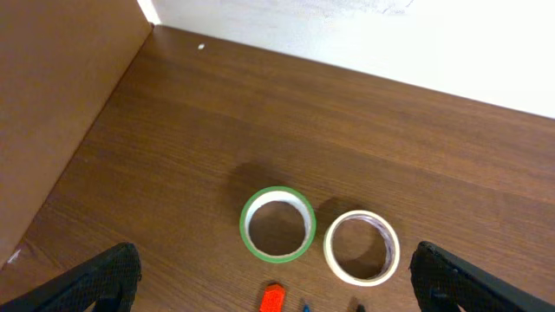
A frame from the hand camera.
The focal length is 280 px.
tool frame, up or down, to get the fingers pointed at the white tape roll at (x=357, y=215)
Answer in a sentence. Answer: For pointing at the white tape roll at (x=357, y=215), the required vertical shift in gripper coordinates is down.
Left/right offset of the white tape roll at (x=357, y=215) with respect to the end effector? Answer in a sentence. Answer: To be in line with the white tape roll at (x=357, y=215), the fingertips should slide 10.5 centimetres right.
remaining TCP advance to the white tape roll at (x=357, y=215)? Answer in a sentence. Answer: Only counting the approach direction, the white tape roll at (x=357, y=215) is forward of the fingertip plane by 22.8 centimetres.
